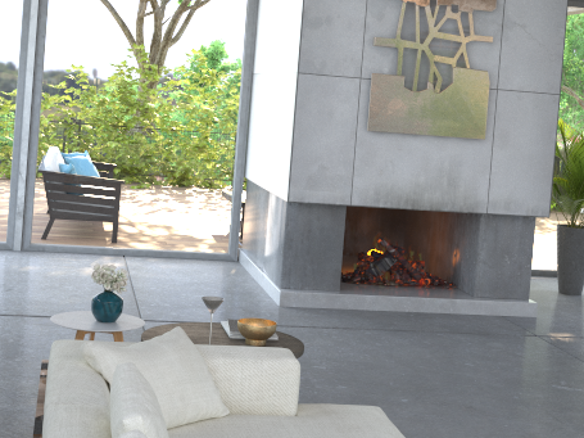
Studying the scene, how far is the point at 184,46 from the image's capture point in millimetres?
10173

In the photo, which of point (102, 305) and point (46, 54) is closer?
point (102, 305)

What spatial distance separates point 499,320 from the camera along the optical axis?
854 cm

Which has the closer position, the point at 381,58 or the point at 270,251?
the point at 381,58

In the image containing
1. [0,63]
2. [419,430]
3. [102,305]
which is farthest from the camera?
[0,63]

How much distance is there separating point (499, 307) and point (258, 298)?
1.84 metres

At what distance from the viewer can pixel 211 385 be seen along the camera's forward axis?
433 centimetres

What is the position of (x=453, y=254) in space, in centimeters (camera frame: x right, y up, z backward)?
(132, -29, -932)

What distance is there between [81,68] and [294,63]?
99.7 inches

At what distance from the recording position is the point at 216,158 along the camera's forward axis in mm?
10353

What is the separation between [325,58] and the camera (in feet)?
27.1

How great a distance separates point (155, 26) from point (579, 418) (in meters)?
5.65

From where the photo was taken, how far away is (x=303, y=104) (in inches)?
325

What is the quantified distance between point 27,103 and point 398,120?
3.48m

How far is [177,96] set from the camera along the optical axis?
10217mm

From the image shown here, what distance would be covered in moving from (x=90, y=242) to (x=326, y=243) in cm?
266

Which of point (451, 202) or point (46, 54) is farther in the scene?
point (46, 54)

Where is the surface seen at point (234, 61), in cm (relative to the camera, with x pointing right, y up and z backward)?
(-53, 144, -1028)

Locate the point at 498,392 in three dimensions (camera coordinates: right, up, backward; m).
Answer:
(1.14, -0.95, -6.37)

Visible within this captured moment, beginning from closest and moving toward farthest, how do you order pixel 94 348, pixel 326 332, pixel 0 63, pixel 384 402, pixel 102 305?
pixel 94 348 → pixel 102 305 → pixel 384 402 → pixel 326 332 → pixel 0 63

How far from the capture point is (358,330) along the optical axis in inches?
305

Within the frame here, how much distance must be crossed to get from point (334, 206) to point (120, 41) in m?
2.83

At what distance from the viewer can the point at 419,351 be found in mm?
7261
